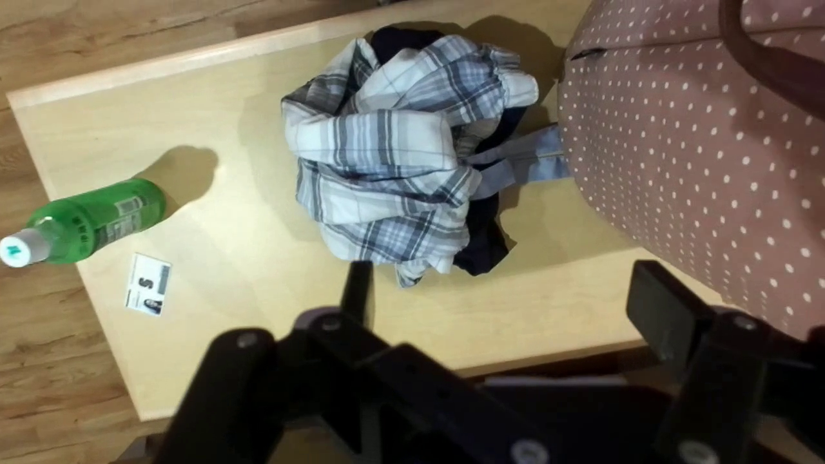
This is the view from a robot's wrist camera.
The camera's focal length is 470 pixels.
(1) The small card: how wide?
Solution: approx. 52 millimetres
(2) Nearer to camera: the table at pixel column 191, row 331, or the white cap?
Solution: the white cap
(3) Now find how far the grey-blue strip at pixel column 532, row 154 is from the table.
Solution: approx. 537 millimetres
